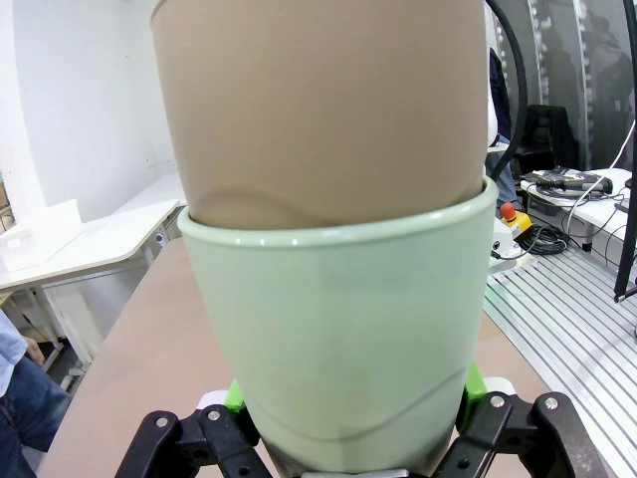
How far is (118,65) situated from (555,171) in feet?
10.394

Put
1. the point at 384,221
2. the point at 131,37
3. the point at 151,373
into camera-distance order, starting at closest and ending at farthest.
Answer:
the point at 384,221 < the point at 151,373 < the point at 131,37

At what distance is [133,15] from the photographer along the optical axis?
8.626ft

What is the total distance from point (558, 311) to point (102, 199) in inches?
99.96

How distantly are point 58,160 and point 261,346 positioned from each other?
2258 millimetres

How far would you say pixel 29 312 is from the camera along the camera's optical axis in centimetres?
189.9

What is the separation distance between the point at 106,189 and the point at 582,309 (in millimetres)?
2666

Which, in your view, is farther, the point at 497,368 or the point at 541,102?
the point at 541,102

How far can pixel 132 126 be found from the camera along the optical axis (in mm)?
2710

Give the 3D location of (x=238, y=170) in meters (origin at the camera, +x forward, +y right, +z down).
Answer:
(0.061, -0.014, -0.013)

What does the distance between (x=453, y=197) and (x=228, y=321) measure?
5.2 cm

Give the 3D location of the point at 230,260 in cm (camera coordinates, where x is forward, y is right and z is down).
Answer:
(6.5, -1.7, 0.3)

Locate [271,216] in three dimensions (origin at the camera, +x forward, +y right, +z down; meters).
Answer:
(0.062, -0.009, -0.005)

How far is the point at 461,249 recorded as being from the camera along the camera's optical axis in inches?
2.56

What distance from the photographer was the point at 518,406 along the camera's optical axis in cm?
8.6

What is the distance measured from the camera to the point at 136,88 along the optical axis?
9.254ft

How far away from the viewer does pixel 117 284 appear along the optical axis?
1.712m

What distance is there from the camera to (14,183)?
137.4 cm

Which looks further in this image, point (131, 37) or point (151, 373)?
point (131, 37)

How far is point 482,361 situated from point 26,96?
2252 millimetres

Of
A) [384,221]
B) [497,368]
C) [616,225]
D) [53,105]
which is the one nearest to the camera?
[384,221]

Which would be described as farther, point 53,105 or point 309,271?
point 53,105

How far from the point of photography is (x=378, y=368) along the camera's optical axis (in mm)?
70
